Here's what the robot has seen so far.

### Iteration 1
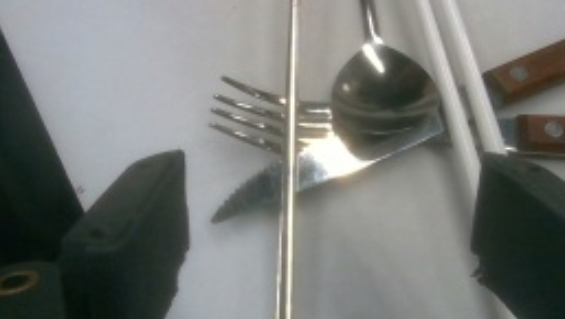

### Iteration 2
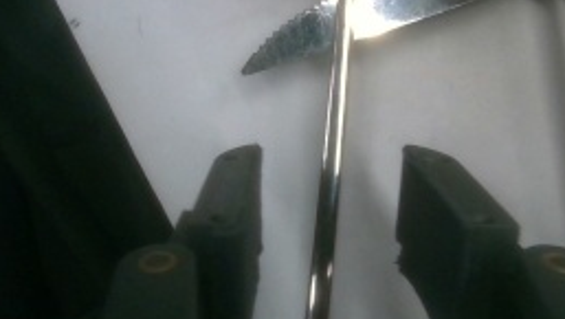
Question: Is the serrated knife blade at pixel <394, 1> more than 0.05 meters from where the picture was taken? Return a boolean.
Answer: True

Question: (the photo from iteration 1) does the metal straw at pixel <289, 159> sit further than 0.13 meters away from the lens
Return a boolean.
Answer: True

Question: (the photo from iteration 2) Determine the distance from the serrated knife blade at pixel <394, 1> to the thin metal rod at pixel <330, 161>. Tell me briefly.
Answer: roughly 0.045 meters

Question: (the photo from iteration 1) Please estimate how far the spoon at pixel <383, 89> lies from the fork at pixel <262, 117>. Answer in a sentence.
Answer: They're about 0.047 meters apart.

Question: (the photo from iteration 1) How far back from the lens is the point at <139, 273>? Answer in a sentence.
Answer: The camera is 0.073 meters from the point at <139, 273>.

